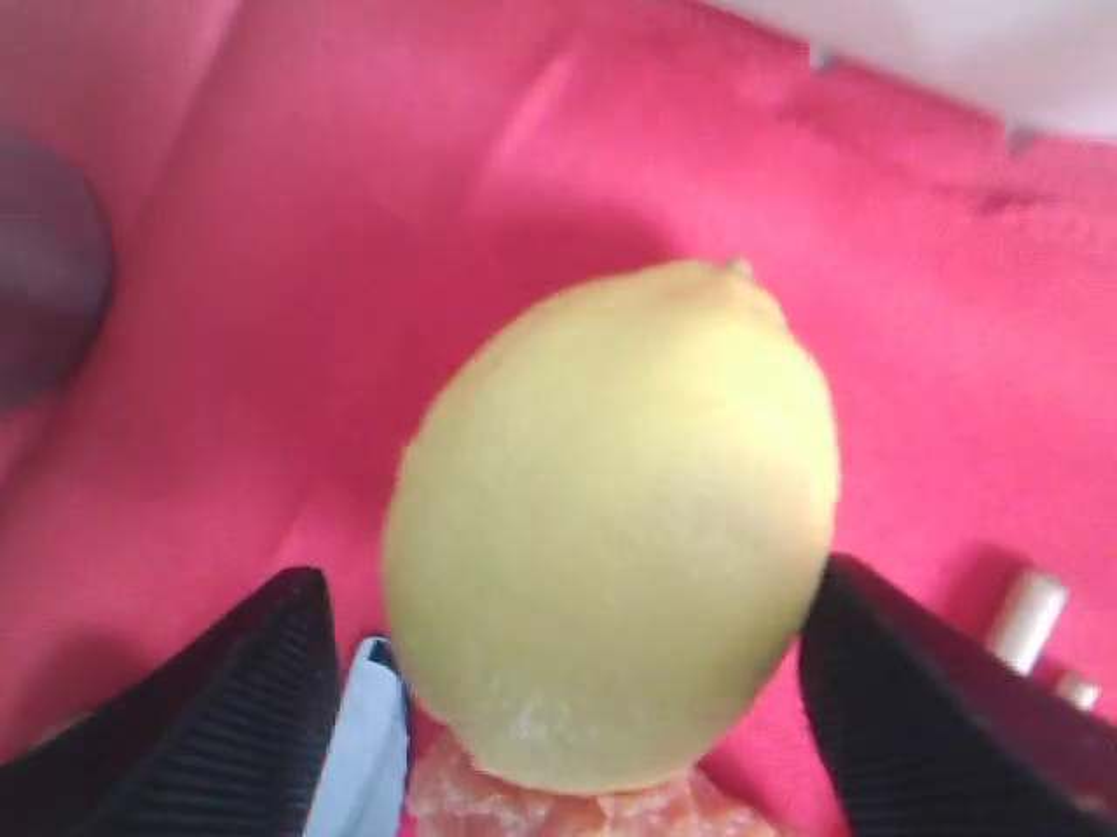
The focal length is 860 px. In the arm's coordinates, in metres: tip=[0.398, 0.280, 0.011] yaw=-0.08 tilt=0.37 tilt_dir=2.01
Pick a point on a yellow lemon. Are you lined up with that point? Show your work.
Yellow lemon: pixel (611, 525)
Going straight down, the gripper lands at: (567, 626)
Gap right in the picture ≈ 0.009 m
Gap up in the picture ≈ 0.019 m
Picture right, in the arm's axes = (cos(yaw), sin(yaw)) = (cos(-0.08), sin(-0.08)) = (0.997, -0.080)
Picture up, in the arm's axes = (-sin(yaw), cos(yaw)) = (0.080, 0.997)
Move = gap right × picture right + gap up × picture up = 0.009 × (0.997, -0.080) + 0.019 × (0.080, 0.997) = (0.010, 0.018) m
Target = tip + move = (0.398, 0.280) + (0.010, 0.018) = (0.408, 0.298) m
Length of the move = √(0.010² + 0.018²) = 0.021 m
Lined up (within 0.02 m)? 0.021 ≥ 0.02, so no
